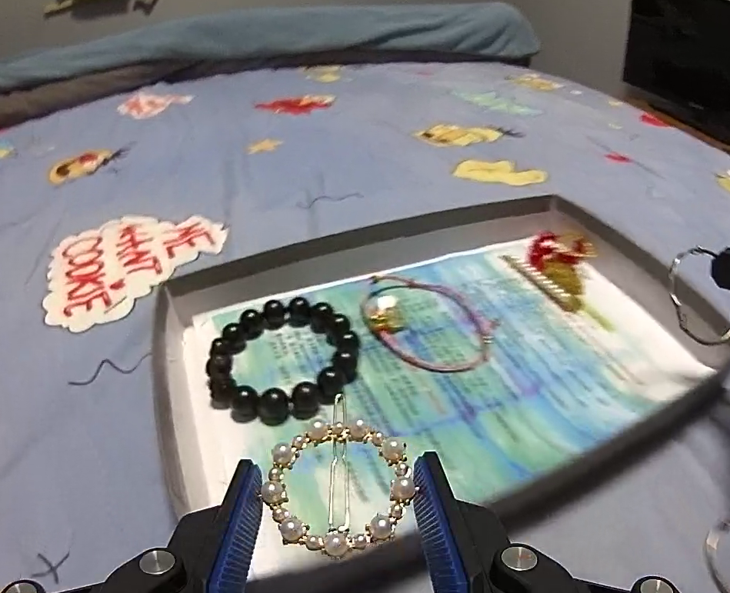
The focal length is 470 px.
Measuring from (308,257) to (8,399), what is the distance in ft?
0.668

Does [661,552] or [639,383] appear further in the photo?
[639,383]

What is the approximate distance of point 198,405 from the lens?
0.222 m

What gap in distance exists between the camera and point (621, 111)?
81.7cm

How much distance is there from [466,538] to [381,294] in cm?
22.2

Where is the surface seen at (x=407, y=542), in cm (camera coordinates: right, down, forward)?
(1.5, 8.0, 14.1)

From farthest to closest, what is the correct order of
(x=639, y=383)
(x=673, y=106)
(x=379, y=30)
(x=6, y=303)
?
1. (x=673, y=106)
2. (x=379, y=30)
3. (x=6, y=303)
4. (x=639, y=383)

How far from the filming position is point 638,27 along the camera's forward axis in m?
1.336

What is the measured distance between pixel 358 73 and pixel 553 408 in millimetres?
921

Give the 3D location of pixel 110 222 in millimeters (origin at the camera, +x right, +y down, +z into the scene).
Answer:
(-230, -73, 386)

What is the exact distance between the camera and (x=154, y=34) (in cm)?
90.4

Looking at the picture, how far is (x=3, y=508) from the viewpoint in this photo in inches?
6.28

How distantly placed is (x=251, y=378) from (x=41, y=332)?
0.157 meters

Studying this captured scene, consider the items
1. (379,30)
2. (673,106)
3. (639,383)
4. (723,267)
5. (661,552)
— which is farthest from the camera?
(673,106)

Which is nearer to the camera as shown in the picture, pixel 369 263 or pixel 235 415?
pixel 235 415

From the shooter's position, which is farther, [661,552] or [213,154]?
[213,154]

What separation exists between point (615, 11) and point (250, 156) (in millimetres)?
1850

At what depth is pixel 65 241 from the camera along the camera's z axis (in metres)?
0.359

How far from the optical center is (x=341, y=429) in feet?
0.451

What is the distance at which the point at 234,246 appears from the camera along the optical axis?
1.133ft

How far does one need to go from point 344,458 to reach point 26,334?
0.232 metres

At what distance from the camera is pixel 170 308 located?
260mm

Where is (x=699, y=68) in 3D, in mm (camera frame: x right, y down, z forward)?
(1126, -811, 1169)
